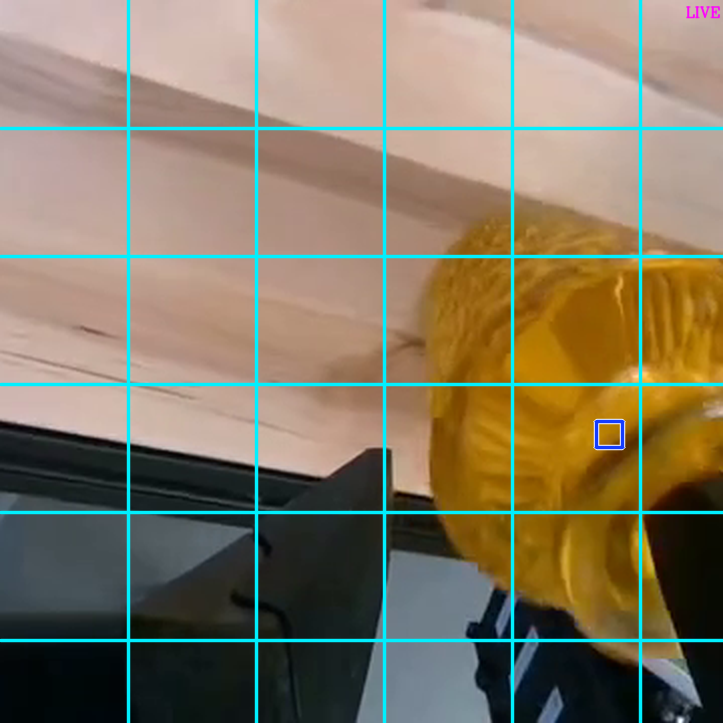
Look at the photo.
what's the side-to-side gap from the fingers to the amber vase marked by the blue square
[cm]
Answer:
right: 1.0 centimetres
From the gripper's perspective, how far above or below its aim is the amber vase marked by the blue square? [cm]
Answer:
up: 1.4 centimetres
